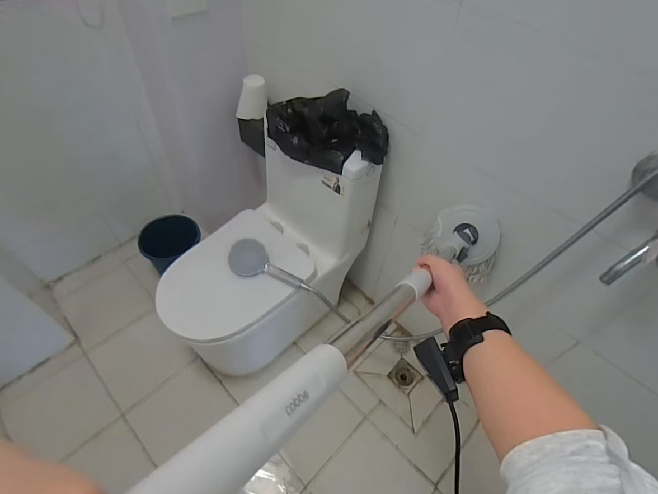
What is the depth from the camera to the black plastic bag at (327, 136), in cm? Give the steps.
Opposite edges: (267, 132), (389, 133)
True size across the view ≈ 34.0 cm
Size in the image = sqrt((389 - 267)^2 + (133 - 132)^2) = 122 px
Focal length ≈ 360 px
Depth = focal length * true size / size in the image = 360 * 34.0 / 122 = 100.3 cm
